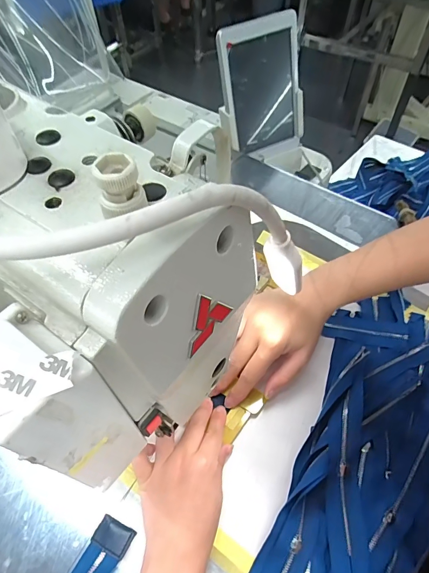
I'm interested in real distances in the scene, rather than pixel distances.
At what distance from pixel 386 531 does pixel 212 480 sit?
15.3 cm

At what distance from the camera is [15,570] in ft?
0.909

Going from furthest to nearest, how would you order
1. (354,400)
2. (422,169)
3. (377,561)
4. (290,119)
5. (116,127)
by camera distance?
(422,169), (290,119), (354,400), (377,561), (116,127)

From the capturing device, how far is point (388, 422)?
13.65 inches

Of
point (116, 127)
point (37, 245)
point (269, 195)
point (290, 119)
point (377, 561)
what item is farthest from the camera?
point (290, 119)

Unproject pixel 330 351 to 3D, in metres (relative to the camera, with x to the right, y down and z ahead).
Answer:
(0.132, 0.078, 0.409)

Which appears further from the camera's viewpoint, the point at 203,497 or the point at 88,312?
the point at 203,497

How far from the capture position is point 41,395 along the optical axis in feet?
0.410

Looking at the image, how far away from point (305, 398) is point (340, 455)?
0.230ft

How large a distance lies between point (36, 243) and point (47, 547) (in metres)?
0.311

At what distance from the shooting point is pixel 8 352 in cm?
13.3

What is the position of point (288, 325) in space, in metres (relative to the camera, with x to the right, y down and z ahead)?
(0.070, 0.041, 0.342)

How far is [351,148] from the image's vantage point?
2.075m

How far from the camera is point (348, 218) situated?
1.804 ft

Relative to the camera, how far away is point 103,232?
5.20 inches

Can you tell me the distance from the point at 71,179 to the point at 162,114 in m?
0.954

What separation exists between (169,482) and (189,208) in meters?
0.233

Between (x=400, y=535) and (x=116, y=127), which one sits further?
(x=400, y=535)

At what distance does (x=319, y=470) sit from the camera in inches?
12.07

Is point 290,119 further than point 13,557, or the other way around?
point 290,119

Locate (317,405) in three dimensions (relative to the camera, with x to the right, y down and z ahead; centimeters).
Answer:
(10.8, 12.8, 36.7)

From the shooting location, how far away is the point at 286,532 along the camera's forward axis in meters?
0.277

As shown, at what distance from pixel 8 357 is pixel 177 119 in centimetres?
101.2
